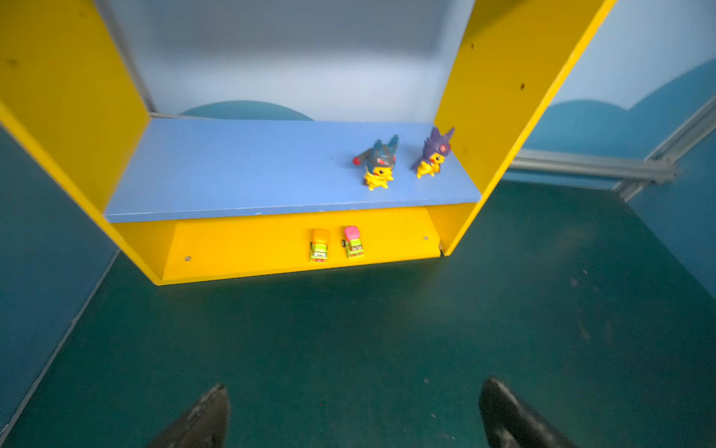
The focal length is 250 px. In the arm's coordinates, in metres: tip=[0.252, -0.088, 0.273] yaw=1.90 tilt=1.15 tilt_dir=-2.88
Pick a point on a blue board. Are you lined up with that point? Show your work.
Blue board: at (232, 170)
Spot straight below the gripper: (321, 434)
Error right in the picture ≈ -0.143 m
Error up in the picture ≈ 0.254 m
Picture right, in the arm's axes = (cos(yaw), sin(yaw)) = (cos(1.90), sin(1.90)) = (-0.323, 0.946)
Picture up, in the arm's axes = (-sin(yaw), cos(yaw)) = (-0.946, -0.323)
Move = error right · picture right + error up · picture up = -0.143 · (-0.323, 0.946) + 0.254 · (-0.946, -0.323) = (-0.194, -0.217) m
Goal = tip + move = (0.252, -0.088) + (-0.194, -0.217) = (0.058, -0.305) m
Distance to move = √((-0.194)² + (-0.217)²) = 0.291 m
Lined up (within 0.02 m)? 0.291 ≥ 0.02, so no
